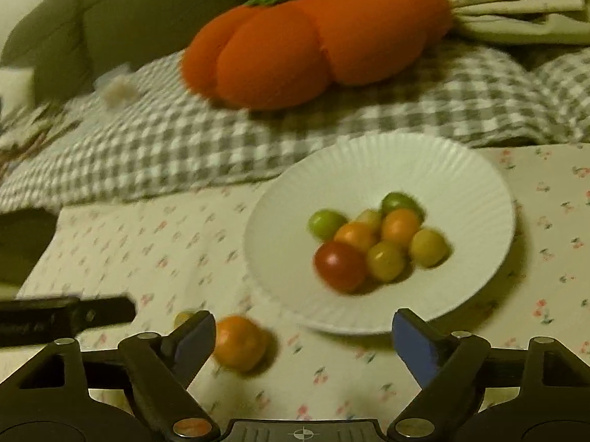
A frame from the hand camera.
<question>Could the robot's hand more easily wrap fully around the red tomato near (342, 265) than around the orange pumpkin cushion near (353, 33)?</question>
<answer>yes</answer>
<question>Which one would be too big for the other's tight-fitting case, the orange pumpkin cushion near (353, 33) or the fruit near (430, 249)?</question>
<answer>the orange pumpkin cushion</answer>
